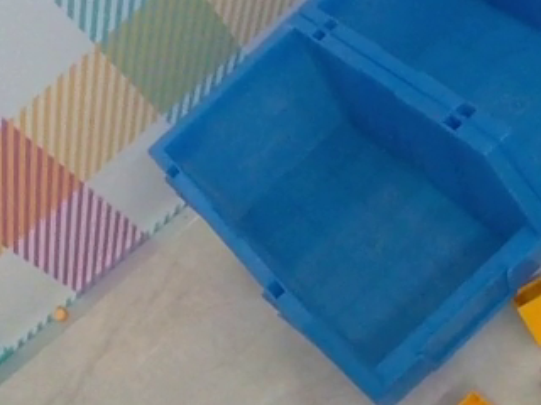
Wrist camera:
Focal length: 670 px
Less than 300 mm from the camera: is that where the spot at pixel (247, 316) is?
no
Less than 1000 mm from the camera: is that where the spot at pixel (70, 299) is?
yes
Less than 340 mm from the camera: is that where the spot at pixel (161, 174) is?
no
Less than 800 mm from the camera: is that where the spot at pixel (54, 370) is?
yes
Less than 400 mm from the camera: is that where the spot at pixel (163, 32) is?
no
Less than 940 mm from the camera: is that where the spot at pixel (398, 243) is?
yes
